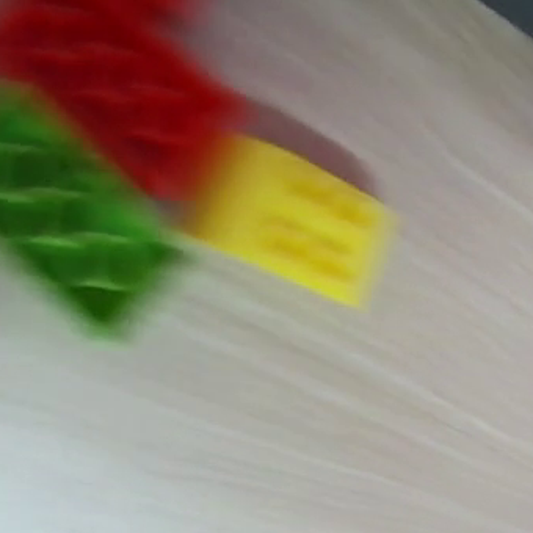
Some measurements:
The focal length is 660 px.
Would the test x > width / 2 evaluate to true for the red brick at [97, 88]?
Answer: no
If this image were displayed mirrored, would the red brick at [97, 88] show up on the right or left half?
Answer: right
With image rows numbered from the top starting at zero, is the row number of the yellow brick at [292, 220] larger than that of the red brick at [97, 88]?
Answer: yes
